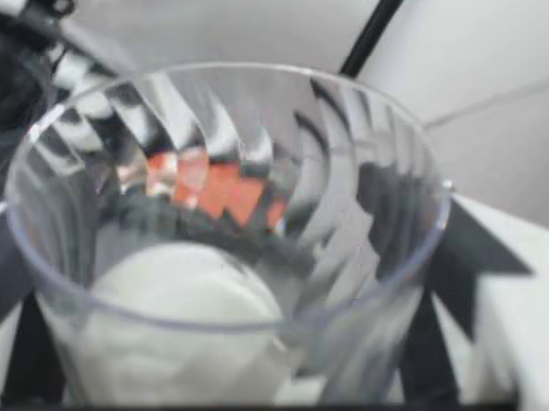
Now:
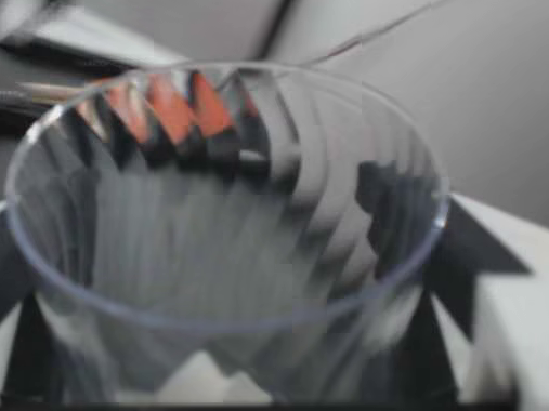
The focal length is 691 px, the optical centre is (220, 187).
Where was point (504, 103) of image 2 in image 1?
[541, 202]
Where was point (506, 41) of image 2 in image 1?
[545, 142]
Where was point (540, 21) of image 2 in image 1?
out of view
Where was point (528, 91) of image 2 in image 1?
out of view
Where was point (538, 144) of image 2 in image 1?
out of view
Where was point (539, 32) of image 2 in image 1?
out of view
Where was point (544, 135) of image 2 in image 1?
out of view
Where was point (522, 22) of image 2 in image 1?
out of view
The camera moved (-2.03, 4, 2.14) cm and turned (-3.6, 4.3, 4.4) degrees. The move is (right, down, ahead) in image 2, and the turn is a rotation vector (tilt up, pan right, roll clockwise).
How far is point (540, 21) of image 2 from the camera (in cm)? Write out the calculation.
Same point in image 1: out of view, so can't triangulate
Estimated depth ≈ 76.7 cm
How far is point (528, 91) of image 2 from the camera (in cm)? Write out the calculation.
Same point in image 1: out of view, so can't triangulate
Estimated depth ≈ 80.9 cm
